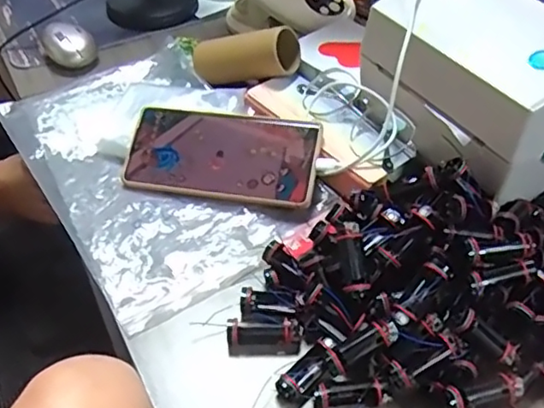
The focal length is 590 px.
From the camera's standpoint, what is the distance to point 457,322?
0.36 m

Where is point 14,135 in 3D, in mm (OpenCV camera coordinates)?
(-241, -64, 554)

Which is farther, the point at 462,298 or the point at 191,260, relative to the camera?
the point at 191,260

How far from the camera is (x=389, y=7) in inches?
18.30

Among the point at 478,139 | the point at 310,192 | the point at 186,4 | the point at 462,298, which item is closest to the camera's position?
the point at 462,298

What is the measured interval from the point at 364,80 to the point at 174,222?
205mm

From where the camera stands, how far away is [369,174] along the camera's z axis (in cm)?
47.5

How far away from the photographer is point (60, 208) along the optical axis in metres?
0.49

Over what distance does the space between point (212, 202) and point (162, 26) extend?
0.30m

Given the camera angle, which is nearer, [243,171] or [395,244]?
[395,244]

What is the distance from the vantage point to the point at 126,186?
50.9 centimetres

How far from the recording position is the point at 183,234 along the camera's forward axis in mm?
466

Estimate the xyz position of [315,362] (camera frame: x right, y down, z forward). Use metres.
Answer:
(0.028, 0.103, 0.385)

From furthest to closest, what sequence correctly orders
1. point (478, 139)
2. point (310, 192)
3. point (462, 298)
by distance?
1. point (310, 192)
2. point (478, 139)
3. point (462, 298)

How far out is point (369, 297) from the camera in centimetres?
40.0

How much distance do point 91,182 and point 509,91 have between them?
34.1 centimetres

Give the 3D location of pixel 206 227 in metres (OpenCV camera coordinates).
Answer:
(-0.052, 0.018, 0.472)

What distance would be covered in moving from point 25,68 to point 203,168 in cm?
27.4

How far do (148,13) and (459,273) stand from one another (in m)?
0.48

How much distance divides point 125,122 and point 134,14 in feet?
0.69

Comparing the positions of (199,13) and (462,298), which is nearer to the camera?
(462,298)

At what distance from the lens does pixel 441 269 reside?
1.250 ft

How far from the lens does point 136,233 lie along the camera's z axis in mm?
467
